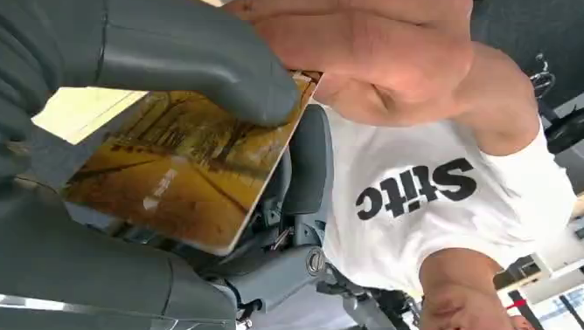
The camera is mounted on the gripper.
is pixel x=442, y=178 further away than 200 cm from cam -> No
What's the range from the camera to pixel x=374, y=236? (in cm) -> 83.4 cm or so.
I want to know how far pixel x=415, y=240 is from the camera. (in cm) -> I'd estimate 78.3 cm.
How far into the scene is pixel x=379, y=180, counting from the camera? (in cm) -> 83.4 cm or so.
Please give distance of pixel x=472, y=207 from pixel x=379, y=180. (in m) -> About 0.193 m, straight-line.
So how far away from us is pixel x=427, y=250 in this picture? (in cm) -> Roughly 77.4 cm from the viewpoint.
